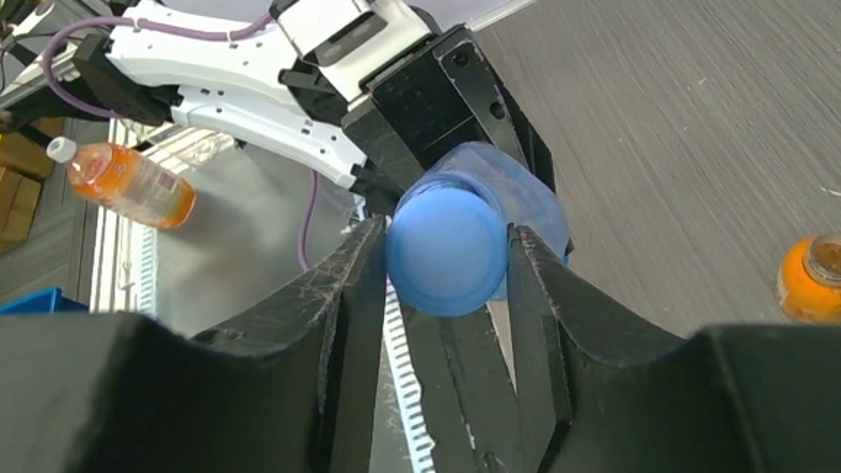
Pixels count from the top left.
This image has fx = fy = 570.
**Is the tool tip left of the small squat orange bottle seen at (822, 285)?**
yes

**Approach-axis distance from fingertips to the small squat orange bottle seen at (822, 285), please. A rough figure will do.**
about 133 mm

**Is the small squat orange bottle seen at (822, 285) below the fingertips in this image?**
yes

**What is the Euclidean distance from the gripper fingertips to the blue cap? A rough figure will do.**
about 12 mm

